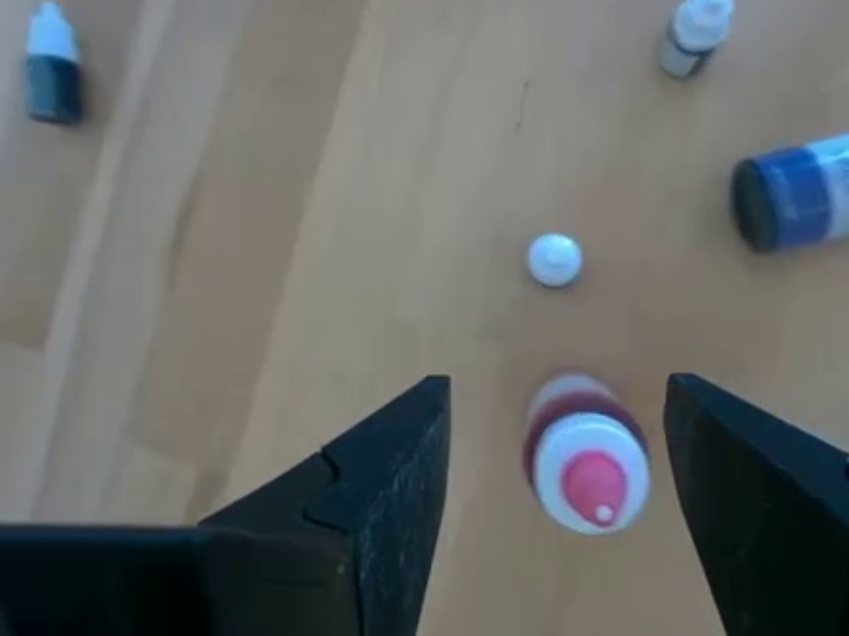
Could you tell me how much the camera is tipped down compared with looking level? 80 degrees
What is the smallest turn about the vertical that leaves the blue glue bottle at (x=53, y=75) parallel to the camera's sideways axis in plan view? 82 degrees
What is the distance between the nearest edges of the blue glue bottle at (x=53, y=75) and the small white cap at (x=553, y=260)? 19.3 cm
